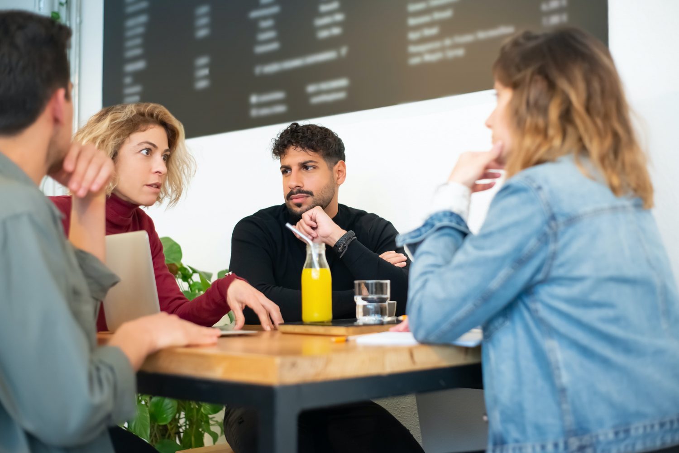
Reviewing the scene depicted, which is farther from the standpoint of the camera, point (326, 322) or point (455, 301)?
point (326, 322)

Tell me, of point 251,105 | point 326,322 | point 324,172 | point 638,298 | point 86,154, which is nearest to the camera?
point 638,298

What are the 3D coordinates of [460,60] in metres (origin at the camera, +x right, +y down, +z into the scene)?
(0.45, -0.62, 2.45)

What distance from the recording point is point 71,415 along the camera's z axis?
2.57 feet

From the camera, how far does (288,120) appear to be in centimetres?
305

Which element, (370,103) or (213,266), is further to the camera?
(213,266)

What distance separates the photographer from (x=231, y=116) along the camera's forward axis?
10.8ft

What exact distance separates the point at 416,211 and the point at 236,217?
3.35 feet

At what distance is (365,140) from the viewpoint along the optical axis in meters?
2.76

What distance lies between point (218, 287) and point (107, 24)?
2.75m

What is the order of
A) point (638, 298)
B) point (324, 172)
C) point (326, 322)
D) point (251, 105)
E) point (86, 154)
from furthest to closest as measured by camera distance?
point (251, 105)
point (324, 172)
point (326, 322)
point (86, 154)
point (638, 298)

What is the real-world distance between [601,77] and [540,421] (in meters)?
0.55

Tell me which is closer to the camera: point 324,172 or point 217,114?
point 324,172

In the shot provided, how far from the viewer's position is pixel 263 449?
2.76 feet

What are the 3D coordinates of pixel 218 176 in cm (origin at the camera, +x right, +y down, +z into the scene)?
(-61, -25, 330)

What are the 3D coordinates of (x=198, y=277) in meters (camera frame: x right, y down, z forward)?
(-0.77, 0.28, 3.59)

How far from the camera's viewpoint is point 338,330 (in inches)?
53.8

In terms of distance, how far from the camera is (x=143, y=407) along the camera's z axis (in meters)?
2.54

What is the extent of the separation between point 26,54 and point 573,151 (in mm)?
826

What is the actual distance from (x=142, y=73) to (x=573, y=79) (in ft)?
10.2

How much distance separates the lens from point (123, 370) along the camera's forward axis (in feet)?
2.86

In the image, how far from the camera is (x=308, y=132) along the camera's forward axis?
263 cm

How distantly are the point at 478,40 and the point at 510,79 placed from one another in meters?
1.37
